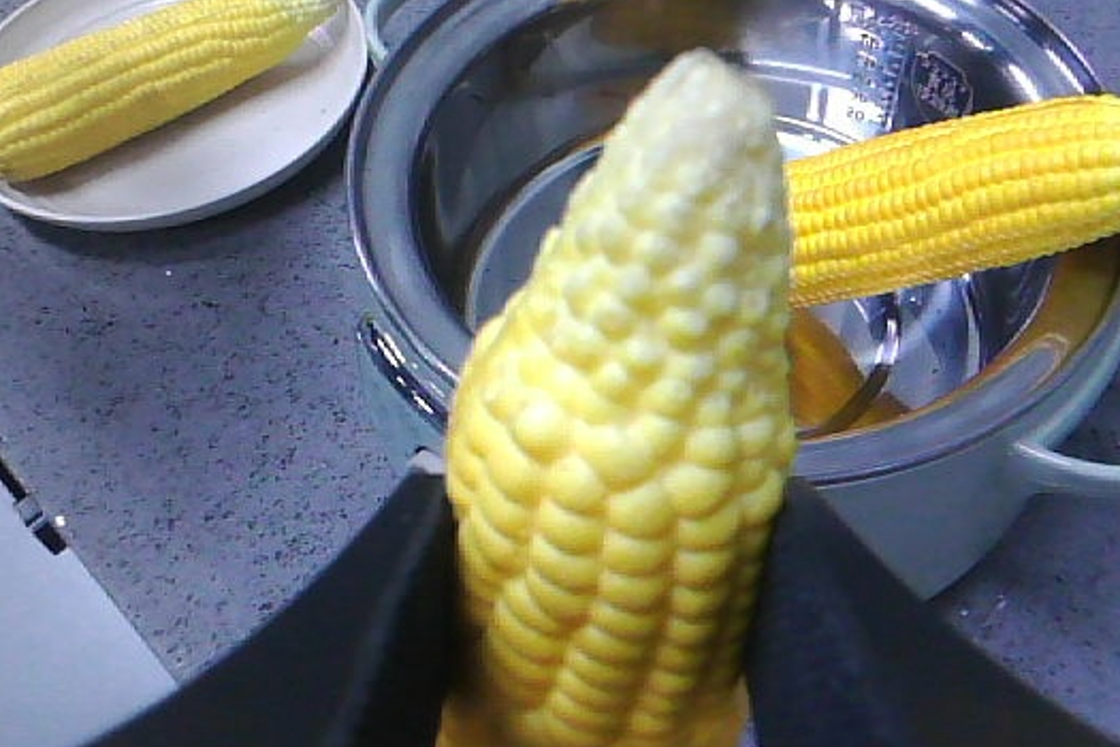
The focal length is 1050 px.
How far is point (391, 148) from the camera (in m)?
0.329
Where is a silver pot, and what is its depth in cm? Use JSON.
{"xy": [869, 33], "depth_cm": 39.3}
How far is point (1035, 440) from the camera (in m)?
0.283
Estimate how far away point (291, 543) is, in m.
0.393
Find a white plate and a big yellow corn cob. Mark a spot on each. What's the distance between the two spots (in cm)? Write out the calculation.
White plate: pixel (237, 146), depth ≈ 51.5 cm
Big yellow corn cob: pixel (897, 210), depth ≈ 31.8 cm
Offset across the image ≈ 27.2 cm
Depth offset = 51.5 - 31.8 = 19.7 cm
Straight-line distance = √(offset across the image² + depth offset²) = √(27.2² + 19.7²) = 33.6 cm
